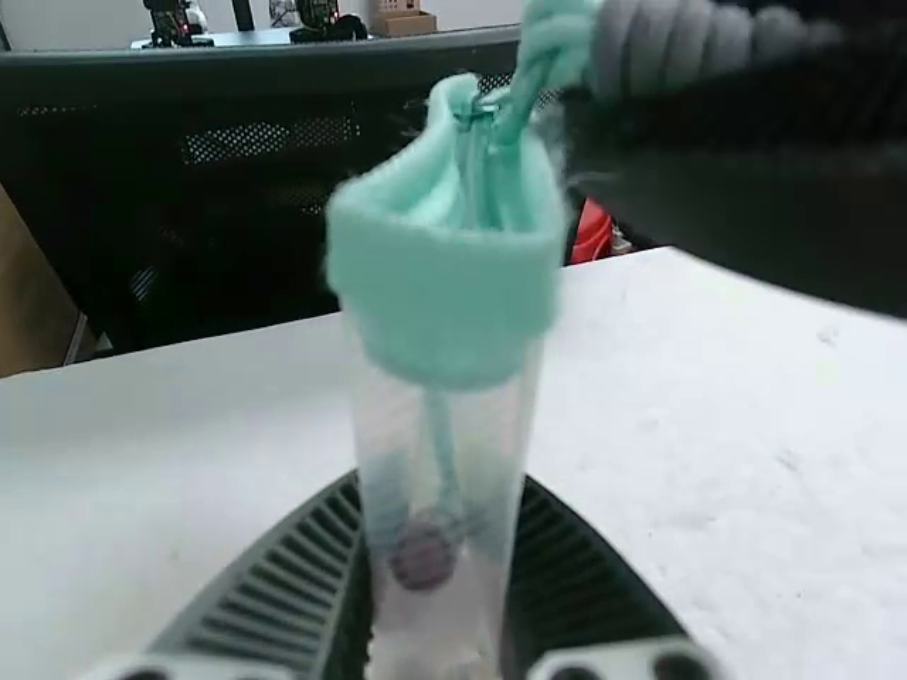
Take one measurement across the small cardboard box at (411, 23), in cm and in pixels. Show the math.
True size: about 17.5 cm
Edges: (375, 26), (435, 22)
Size in pixels = sqrt((435 - 375)^2 + (26 - 22)^2) = 60 px
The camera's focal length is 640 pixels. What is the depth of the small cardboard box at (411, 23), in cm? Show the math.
Distance from the camera = focal length * true size / size in pixels = 640 * 17.5 / 60 = 186.7 cm
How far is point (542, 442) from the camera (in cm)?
35.3
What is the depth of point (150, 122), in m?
0.399
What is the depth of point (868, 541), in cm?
28.8
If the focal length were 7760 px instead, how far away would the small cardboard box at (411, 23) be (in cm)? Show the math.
Distance from the camera = focal length * true size / size in pixels = 7760 * 17.5 / 60 = 2263.3 cm
